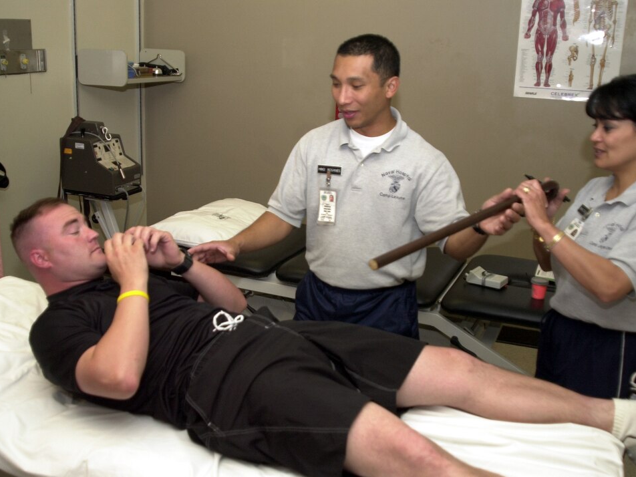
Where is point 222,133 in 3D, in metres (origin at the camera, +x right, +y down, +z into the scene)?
(-0.56, -0.61, 3.78)

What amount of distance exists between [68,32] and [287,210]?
1.74 metres

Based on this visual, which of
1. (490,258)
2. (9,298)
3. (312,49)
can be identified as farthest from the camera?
(312,49)

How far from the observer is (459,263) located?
2.82 meters

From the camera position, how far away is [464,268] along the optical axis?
111 inches

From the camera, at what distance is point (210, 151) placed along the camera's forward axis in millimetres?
3840

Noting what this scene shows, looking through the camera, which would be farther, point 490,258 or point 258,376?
point 490,258

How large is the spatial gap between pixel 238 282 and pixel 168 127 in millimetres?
1555

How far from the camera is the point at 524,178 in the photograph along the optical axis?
333 cm

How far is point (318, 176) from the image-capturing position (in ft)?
6.95

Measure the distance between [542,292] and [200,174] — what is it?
7.28 ft

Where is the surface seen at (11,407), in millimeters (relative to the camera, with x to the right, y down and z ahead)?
(-780, 431, 1642)

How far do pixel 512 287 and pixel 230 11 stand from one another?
2.19 metres

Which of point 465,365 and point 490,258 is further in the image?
point 490,258

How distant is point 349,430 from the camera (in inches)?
54.5

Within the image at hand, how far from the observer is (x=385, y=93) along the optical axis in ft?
6.81

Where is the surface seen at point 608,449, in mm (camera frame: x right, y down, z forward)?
(678, 493, 1502)

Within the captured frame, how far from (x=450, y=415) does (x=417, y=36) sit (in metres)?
2.24

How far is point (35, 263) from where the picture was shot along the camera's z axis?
1760 mm

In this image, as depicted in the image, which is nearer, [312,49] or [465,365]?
[465,365]

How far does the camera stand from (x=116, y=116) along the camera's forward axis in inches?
144

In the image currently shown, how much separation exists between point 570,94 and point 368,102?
5.23ft

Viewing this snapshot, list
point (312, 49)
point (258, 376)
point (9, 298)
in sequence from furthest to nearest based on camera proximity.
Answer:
point (312, 49), point (9, 298), point (258, 376)
